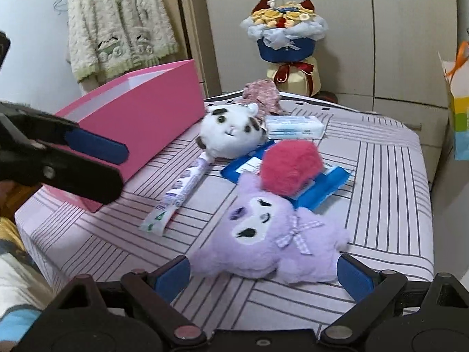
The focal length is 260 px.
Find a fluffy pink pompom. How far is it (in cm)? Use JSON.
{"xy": [292, 162], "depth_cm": 21.2}
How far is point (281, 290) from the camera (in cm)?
17.9
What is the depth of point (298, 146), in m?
0.217
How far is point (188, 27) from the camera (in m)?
1.082
